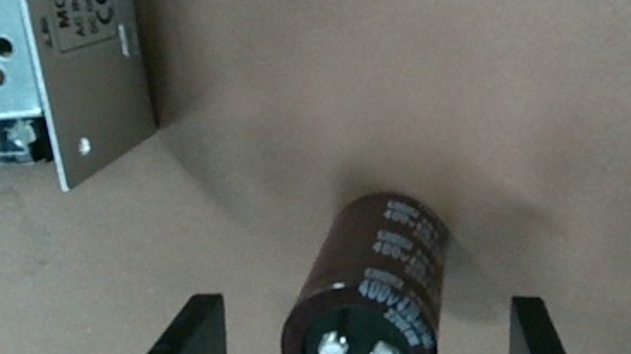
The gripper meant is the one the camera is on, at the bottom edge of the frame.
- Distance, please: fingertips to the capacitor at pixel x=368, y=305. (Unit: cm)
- The capacitor at pixel x=368, y=305 is located 5.1 cm from the end effector's fingertips.
